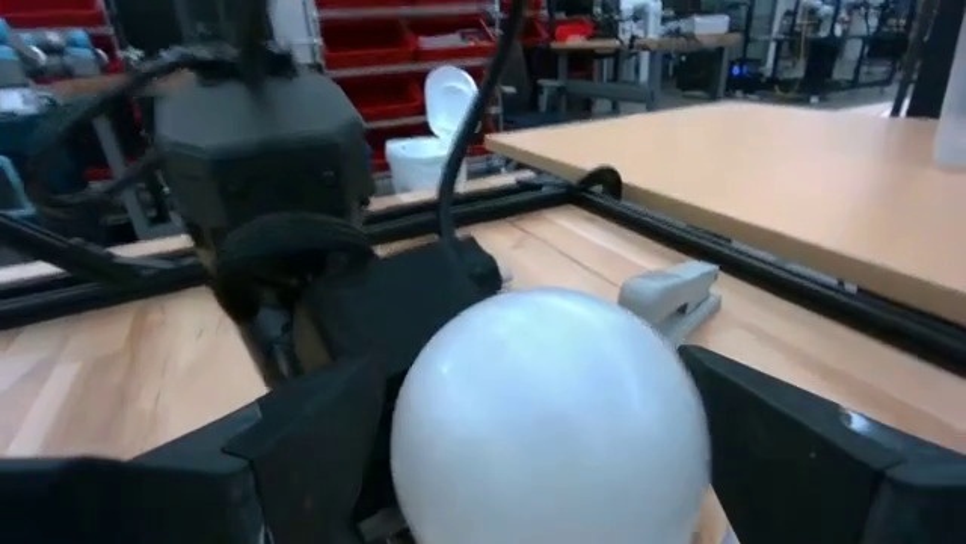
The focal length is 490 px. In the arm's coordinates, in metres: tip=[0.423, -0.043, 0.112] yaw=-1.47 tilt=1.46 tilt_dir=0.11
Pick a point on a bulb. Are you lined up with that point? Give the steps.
Bulb: at (551, 425)
Where the gripper would land if it went straight down: (529, 354)
Error right in the picture ≈ 0.001 m
Error up in the picture ≈ -0.027 m
Picture right, in the arm's axes = (cos(yaw), sin(yaw)) = (cos(-1.47), sin(-1.47)) = (0.101, -0.995)
Picture up, in the arm's axes = (-sin(yaw), cos(yaw)) = (0.995, 0.101)
Move = error right × picture right + error up × picture up = 0.001 × (0.101, -0.995) + (-0.027) × (0.995, 0.101) = (-0.027, -0.004) m
Target = tip + move = (0.423, -0.043) + (-0.027, -0.004) = (0.396, -0.047) m
Distance to move = √((-0.027)² + (-0.004)²) = 0.027 m
Lined up (within 0.02 m)? 0.027 ≥ 0.02, so no
